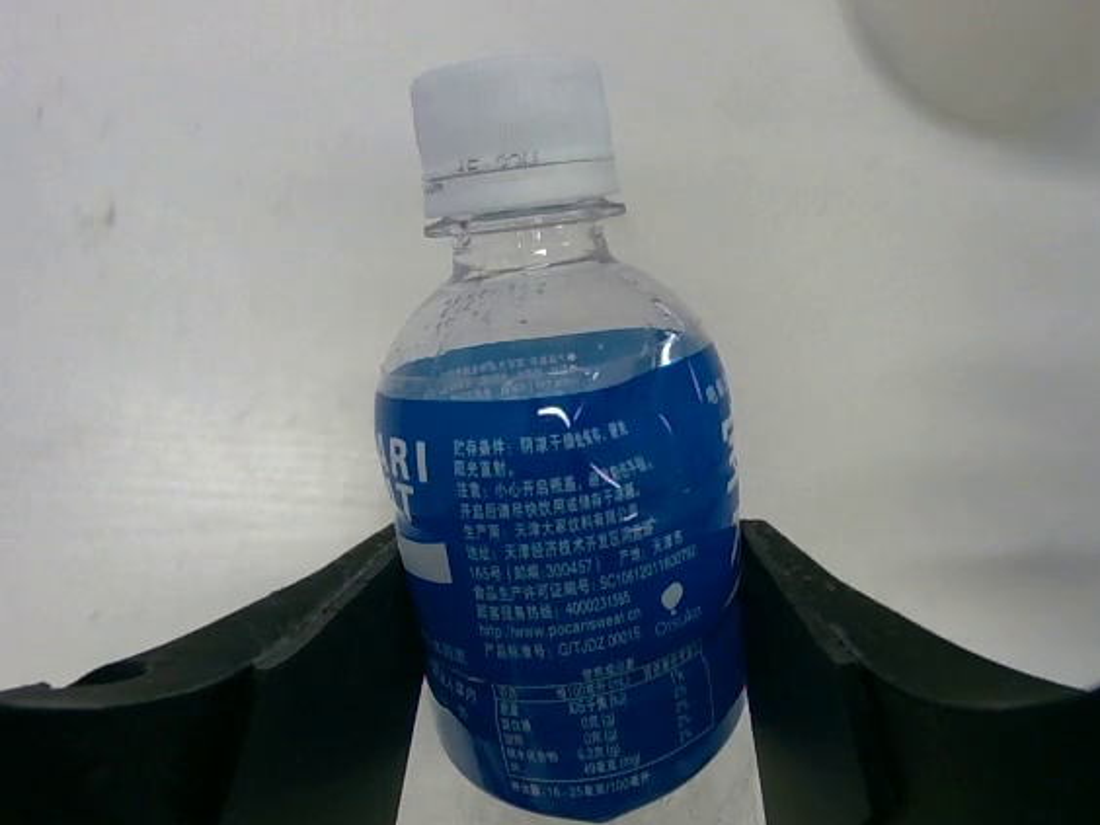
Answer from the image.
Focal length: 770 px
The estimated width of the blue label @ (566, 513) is 49 millimeters.
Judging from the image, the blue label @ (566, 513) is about 71 millimeters long.
